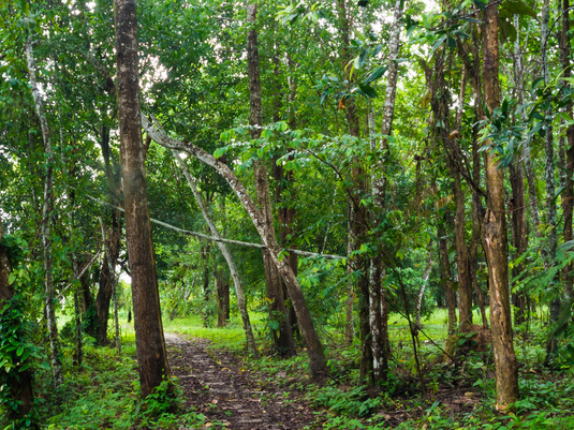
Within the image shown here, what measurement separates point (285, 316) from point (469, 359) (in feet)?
18.0

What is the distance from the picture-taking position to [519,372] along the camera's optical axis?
25.5 feet

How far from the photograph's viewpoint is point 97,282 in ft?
60.2

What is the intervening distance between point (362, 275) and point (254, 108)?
470 centimetres

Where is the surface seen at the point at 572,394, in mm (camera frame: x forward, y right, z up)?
(6039, 2899, -1838)

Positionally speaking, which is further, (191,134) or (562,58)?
(191,134)

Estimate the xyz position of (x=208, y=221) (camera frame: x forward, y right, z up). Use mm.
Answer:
(12325, -1763, -144)

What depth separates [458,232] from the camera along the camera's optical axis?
859 cm

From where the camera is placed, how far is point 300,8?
4346 millimetres

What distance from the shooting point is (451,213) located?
8.13m

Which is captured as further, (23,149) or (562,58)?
(23,149)

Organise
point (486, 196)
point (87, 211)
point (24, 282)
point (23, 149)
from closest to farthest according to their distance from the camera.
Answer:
point (486, 196) → point (24, 282) → point (23, 149) → point (87, 211)

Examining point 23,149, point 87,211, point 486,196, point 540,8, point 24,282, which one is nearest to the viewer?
point 486,196

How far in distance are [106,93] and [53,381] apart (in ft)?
21.8

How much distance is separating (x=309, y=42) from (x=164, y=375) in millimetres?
7353

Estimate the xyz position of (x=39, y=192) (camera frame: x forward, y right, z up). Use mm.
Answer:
(10150, -4673, 424)

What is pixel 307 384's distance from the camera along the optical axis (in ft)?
31.2

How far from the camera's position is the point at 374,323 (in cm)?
796

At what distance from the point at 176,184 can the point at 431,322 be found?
38.5 feet

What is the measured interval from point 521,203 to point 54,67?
9408mm

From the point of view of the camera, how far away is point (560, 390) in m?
6.26

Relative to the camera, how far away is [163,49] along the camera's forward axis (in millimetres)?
12880
